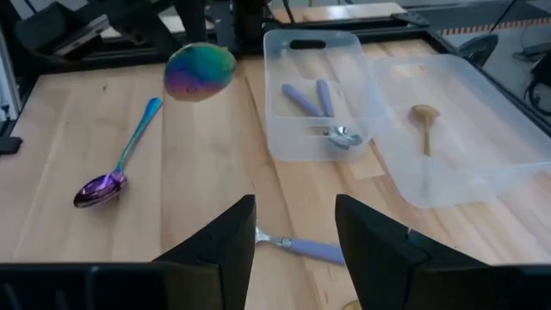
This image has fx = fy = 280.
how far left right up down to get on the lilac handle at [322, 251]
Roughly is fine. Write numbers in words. right four centimetres; down thirteen centimetres
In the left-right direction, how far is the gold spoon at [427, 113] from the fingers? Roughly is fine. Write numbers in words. right twenty-three centimetres
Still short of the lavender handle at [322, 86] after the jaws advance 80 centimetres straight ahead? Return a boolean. false
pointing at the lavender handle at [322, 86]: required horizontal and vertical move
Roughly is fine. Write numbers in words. right seven centimetres; up zero centimetres
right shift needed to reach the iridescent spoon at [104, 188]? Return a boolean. false
